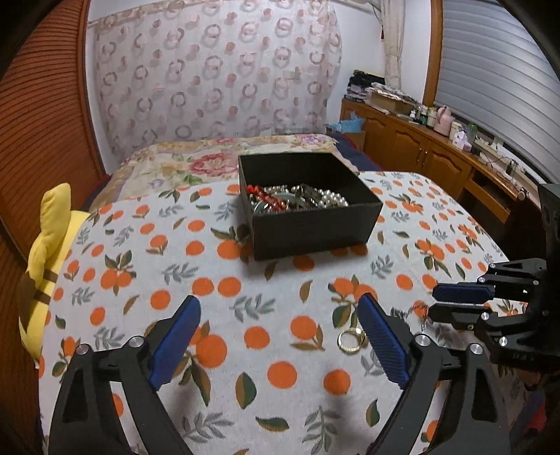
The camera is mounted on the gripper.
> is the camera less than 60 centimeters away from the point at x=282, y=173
Yes
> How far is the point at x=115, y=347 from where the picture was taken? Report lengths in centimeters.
Around 12.5 centimeters
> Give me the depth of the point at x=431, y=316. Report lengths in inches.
Around 5.2 inches
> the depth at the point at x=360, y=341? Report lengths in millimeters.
Around 151 millimeters
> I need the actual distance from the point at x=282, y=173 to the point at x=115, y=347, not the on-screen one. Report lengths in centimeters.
Around 27.5 centimeters
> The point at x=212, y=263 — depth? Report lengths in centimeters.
Around 20.0 centimeters
